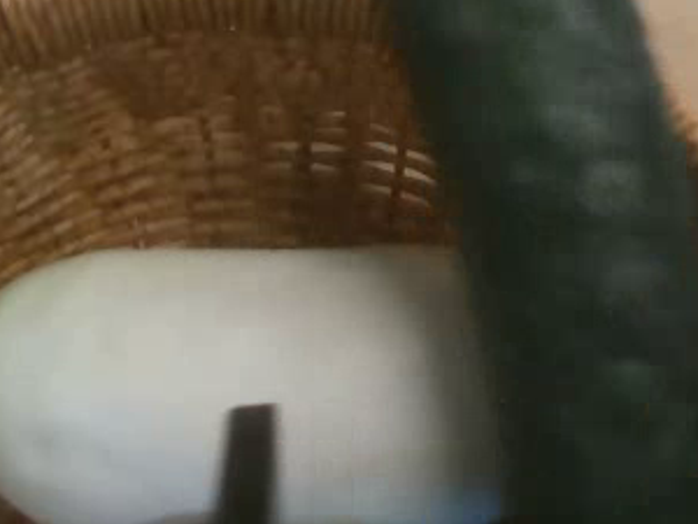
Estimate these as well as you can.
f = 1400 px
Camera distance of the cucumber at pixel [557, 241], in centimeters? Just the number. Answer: 18.2
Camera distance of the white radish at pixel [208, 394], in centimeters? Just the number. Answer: 25.0
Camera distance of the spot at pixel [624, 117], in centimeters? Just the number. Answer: 18.3
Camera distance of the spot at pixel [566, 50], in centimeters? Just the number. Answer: 18.0
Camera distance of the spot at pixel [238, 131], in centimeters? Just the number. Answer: 30.2
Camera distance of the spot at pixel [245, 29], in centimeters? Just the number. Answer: 27.4
